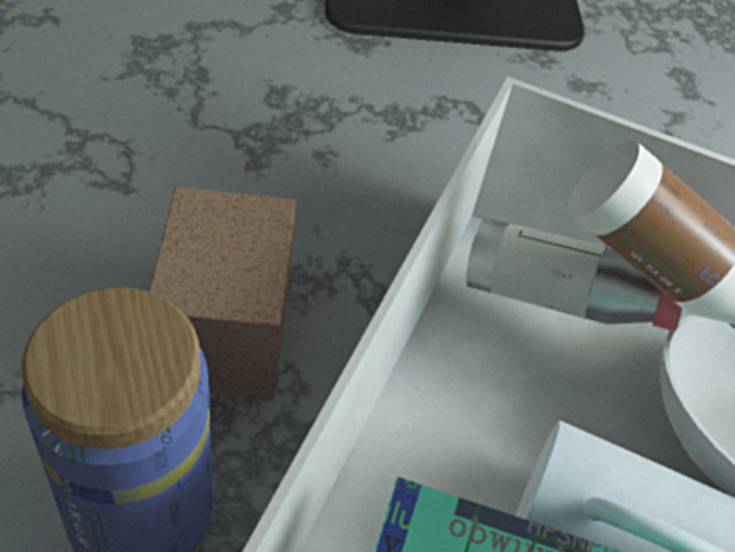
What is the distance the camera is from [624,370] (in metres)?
0.55

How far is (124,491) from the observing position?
35.6 centimetres

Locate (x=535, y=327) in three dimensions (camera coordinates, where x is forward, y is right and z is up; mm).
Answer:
(563, 104, -32)

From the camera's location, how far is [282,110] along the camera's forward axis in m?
0.66

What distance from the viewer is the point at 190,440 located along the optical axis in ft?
1.18

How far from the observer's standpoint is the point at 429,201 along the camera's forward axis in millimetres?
623

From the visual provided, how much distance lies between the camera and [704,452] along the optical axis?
1.477ft

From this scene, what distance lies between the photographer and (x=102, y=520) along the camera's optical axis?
0.38 m

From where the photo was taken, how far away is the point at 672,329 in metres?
0.49

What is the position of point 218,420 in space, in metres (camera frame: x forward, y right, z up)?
(0.502, -0.083, -0.080)

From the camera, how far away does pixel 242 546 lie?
461mm
